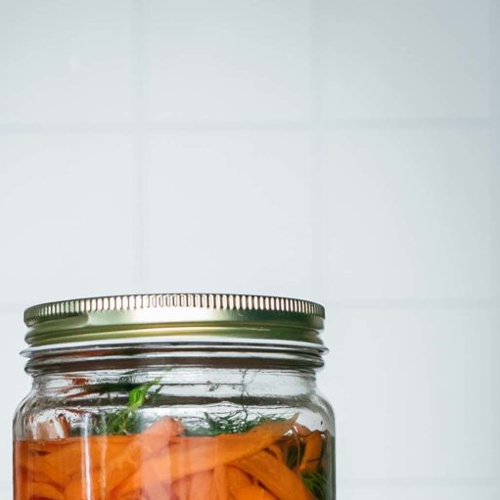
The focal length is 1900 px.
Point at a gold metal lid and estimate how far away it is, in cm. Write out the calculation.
Location: (174, 320)
Edge pixels: (24, 320), (324, 317)
Apparent size = √((324 − 24)² + (320 − 317)²) = 300 px
Actual size ≈ 8.6 cm
Distance = focal length × actual size / apparent size = 1900 × 8.6 / 300 = 54.5 cm
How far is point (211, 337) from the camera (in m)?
0.546
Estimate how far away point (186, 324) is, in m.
0.543
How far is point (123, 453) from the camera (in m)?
0.547
